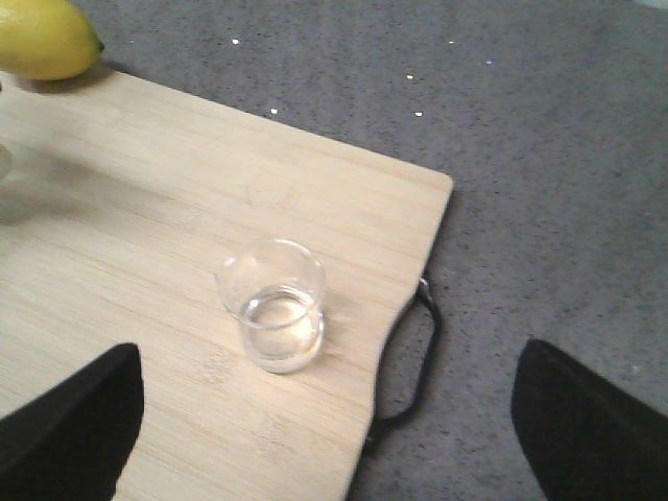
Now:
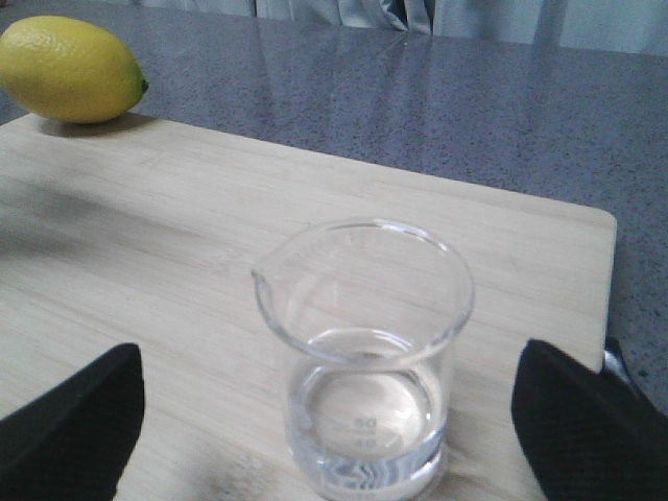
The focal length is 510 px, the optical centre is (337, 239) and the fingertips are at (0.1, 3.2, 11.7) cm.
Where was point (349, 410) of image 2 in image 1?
[272, 324]
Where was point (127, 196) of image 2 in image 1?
[110, 160]
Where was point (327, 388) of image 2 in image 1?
[261, 312]
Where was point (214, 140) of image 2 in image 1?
[166, 98]
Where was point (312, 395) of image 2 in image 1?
[253, 317]
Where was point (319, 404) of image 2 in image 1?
[257, 321]
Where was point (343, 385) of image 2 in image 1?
[270, 310]
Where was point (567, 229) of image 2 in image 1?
[418, 191]
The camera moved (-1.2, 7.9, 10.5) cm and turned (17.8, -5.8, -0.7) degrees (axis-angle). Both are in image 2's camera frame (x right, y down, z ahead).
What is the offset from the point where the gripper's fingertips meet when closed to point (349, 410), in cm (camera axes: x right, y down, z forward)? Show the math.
Match in image 1: (272, 324)
Lens distortion: small
Without the rotation = (272, 324) rotated by (-17.8, 5.8, 0.7) degrees = (318, 500)
Parallax in y = 500 - 410 = 90 px
Pixels from centre = 500 - 239 = 261 px
Depth = (focal length · move down - pixels from centre · move ahead) / parallax = (510 · 7.9 - 261 · 10.5) / 90 = (4029 - 2740.5) / 90 = 1288.5 / 90 = 14.3 cm
Right of the camera = (x - centre x) · depth / focal length = (349 - 337) · 14.3 / 510 = 0.3 cm
Down from the camera = (y - centre y) · depth / focal length = (410 - 239) · 14.3 / 510 = 4.8 cm
From the fingertips = (right, down, depth) - fingertips = (0.3, 4.8, 14.3) - (0.1, 3.2, 11.7) = (0.2, 1.6, 2.6) cm
Is that point where the fingertips would close? no
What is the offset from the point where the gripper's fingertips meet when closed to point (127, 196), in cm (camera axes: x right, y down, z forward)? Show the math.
Match in image 1: (110, 160)
Lens distortion: small
Without the rotation = (110, 160) rotated by (-17.8, 5.8, 0.7) degrees = (170, 317)
Parallax in y = 317 - 196 = 121 px
Pixels from centre = 317 - 239 = 78 px
Depth = (focal length · move down - pixels from centre · move ahead) / parallax = (510 · 7.9 - 78 · 10.5) / 121 = (4029 - 819) / 121 = 3210 / 121 = 26.5 cm
Right of the camera = (x - centre x) · depth / focal length = (127 - 337) · 26.5 / 510 = -10.9 cm
Down from the camera = (y - centre y) · depth / focal length = (196 - 239) · 26.5 / 510 = -2.2 cm
From the fingertips = (right, down, depth) - fingertips = (-10.9, -2.2, 26.5) - (0.1, 3.2, 11.7) = (-11.0, -5.4, 14.8) cm
Is that point where the fingertips would close? no
